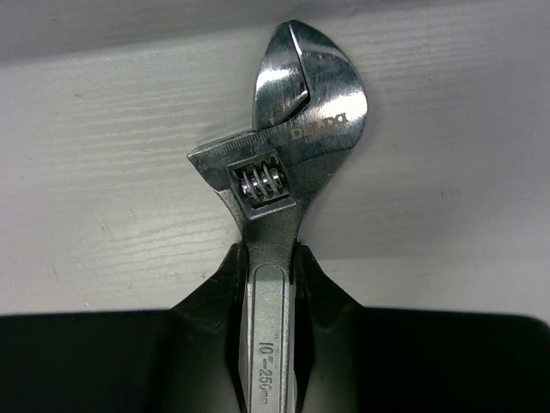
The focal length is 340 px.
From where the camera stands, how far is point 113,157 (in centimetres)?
13.5

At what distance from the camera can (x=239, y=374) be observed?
3.15 inches

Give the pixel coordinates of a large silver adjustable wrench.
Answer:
[301,111]

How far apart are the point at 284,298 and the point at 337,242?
3.3 centimetres

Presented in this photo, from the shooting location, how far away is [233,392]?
0.07 metres

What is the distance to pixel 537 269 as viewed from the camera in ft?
0.49

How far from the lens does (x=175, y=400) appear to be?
0.146 feet

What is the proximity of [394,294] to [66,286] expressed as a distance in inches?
6.09

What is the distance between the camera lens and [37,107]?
0.422ft

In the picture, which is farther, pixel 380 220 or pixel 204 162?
pixel 380 220

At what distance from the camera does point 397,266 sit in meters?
0.15

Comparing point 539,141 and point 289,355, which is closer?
point 539,141

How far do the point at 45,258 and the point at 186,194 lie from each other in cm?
7.6

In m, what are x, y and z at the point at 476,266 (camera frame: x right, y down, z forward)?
(0.091, 0.027, 0.149)

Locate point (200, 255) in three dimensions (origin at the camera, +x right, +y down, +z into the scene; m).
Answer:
(-0.032, 0.023, 0.151)

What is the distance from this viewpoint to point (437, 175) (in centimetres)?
13.4

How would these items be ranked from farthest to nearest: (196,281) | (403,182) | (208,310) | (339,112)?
(196,281)
(403,182)
(339,112)
(208,310)

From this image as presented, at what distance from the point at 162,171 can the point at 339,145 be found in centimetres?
7.1
